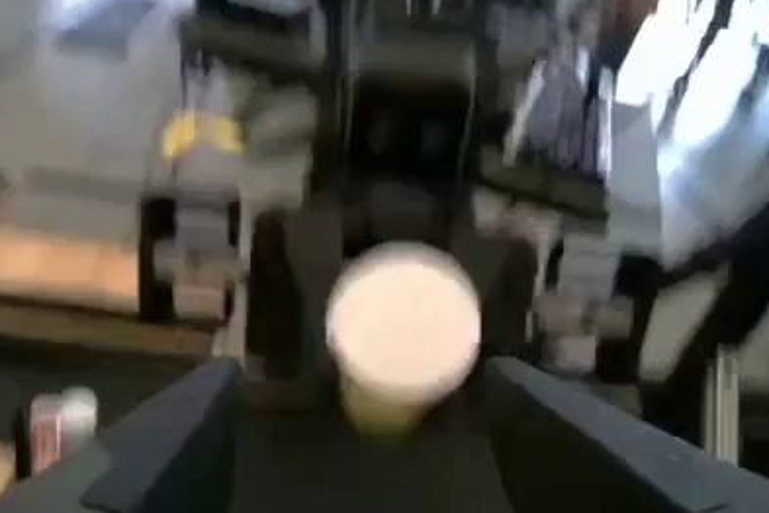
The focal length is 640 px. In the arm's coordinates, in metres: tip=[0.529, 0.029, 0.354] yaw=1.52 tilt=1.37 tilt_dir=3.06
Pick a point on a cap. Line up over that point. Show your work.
Cap: pixel (400, 320)
Going straight down, the gripper lands: below the picture
Offset right in the picture: about 0.006 m
Offset up in the picture: about 0.007 m
Picture right, in the arm's axes = (cos(yaw), sin(yaw)) = (cos(1.52), sin(1.52)) = (0.051, 0.999)
Picture up, in the arm's axes = (-sin(yaw), cos(yaw)) = (-0.999, 0.051)
Move = offset right * picture right + offset up * picture up = 0.006 * (0.051, 0.999) + 0.007 * (-0.999, 0.051) = (-0.007, 0.006) m
New position = tip + move = (0.529, 0.029) + (-0.007, 0.006) = (0.522, 0.035) m
Distance to move = sqrt((-0.007)^2 + 0.006^2) = 0.009 m
Lined up to begin with (within 0.02 m)? 0.009 < 0.02, so yes
